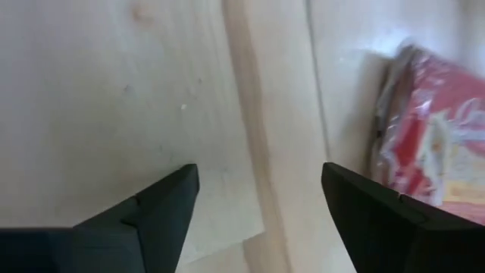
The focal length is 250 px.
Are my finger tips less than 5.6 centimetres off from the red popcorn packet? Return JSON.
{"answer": false}

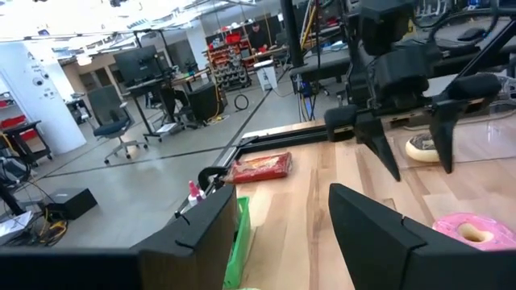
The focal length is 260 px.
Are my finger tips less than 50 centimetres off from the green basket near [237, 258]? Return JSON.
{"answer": true}

